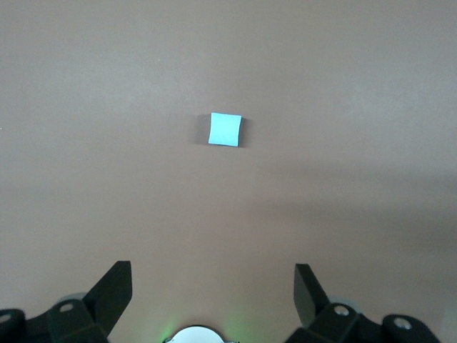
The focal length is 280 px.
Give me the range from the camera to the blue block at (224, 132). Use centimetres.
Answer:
55.2 cm.
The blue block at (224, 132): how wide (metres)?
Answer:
0.057 m.
